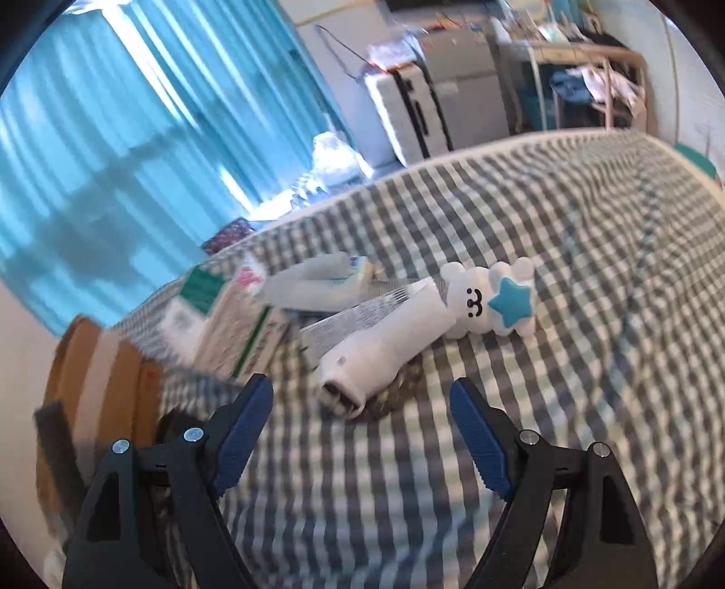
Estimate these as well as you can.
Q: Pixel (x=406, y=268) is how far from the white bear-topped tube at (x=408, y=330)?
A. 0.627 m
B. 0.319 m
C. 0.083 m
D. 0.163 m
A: C
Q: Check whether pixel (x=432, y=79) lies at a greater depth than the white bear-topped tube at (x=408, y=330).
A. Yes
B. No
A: A
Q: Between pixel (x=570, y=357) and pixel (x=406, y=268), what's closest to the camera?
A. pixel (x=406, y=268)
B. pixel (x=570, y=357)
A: B
